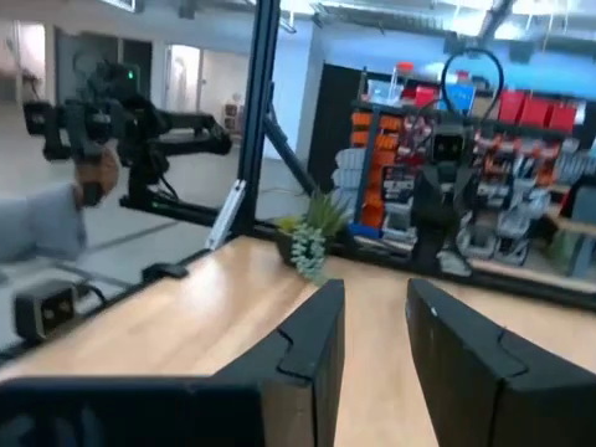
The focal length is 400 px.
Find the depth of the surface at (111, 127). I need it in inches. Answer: Close to 27.2 in.
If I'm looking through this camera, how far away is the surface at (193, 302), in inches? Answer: Approximately 20.8 in.
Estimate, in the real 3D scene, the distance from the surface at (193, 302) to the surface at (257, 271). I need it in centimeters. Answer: Somewhere around 14.5 cm.
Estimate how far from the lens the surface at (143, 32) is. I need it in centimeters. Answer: It's roughly 462.2 cm from the lens.
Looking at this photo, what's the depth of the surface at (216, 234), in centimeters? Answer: Close to 73.2 cm.
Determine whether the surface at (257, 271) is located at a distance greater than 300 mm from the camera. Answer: yes
